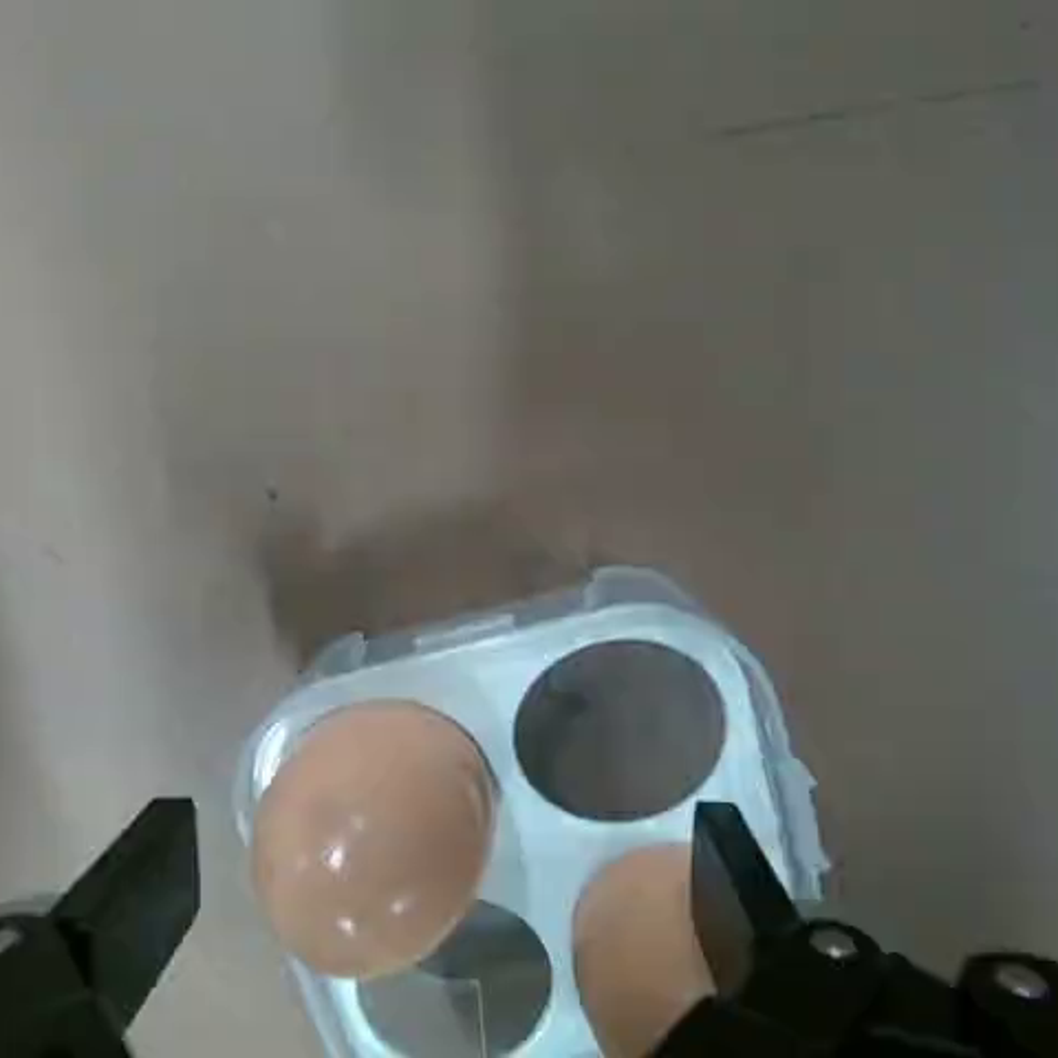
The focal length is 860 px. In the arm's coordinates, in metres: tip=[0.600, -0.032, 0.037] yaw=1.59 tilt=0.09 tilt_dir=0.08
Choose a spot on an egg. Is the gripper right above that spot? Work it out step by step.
Egg: at (375, 816)
Going straight down, the gripper lands at: (450, 818)
Offset right in the image ~ -0.012 m
Offset up in the image ~ 0.008 m
Image right, in the arm's axes = (cos(yaw), sin(yaw)) = (cos(1.59), sin(1.59)) = (-0.019, 1.000)
Image up, in the arm's axes = (-sin(yaw), cos(yaw)) = (-1.000, -0.019)
Move = offset right * image right + offset up * image up = -0.012 * (-0.019, 1.000) + 0.008 * (-1.000, -0.019) = (-0.008, -0.012) m
New position = tip + move = (0.600, -0.032) + (-0.008, -0.012) = (0.592, -0.044) m
Length of the move = sqrt((-0.008)**2 + (-0.012)**2) = 0.014 m
Lined up (within 0.02 m)? 0.014 < 0.02, so yes
